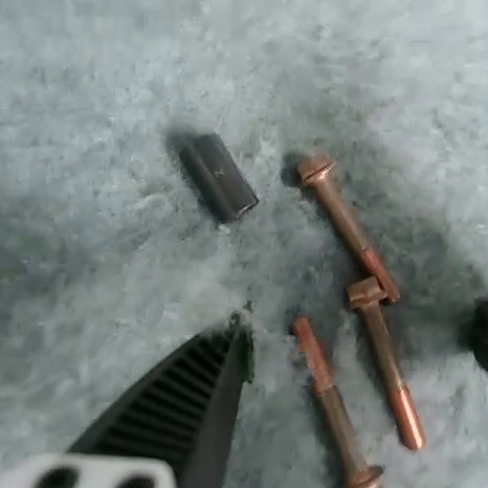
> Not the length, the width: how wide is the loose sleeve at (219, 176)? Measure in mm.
17 mm.
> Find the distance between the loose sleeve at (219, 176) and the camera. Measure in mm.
183 mm.
